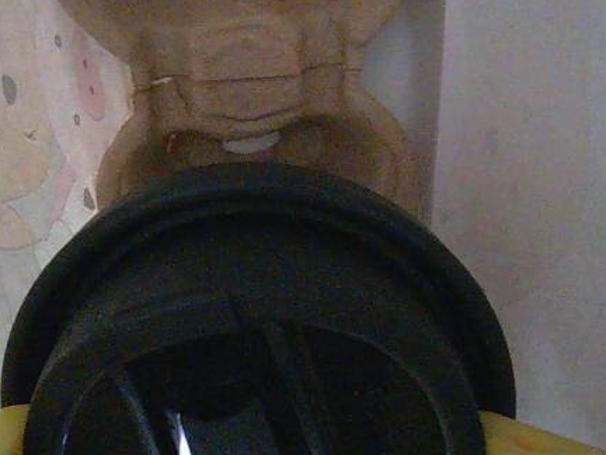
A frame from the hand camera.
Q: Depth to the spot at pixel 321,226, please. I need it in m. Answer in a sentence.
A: Relative to the camera, the spot at pixel 321,226 sits at a depth of 0.086 meters.
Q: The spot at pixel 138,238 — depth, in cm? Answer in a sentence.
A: From the viewpoint of this photo, the spot at pixel 138,238 is 8.3 centimeters away.
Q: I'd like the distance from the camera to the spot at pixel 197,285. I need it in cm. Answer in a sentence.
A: The spot at pixel 197,285 lies at roughly 7.0 centimeters from the camera.
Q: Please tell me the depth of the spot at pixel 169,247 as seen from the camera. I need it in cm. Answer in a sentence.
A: From where the picture was taken, the spot at pixel 169,247 is about 8.1 centimeters away.
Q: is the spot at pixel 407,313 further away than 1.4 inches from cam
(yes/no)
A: yes
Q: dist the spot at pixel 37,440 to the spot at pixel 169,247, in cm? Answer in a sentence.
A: The distance from the spot at pixel 37,440 to the spot at pixel 169,247 is 3.3 centimeters.
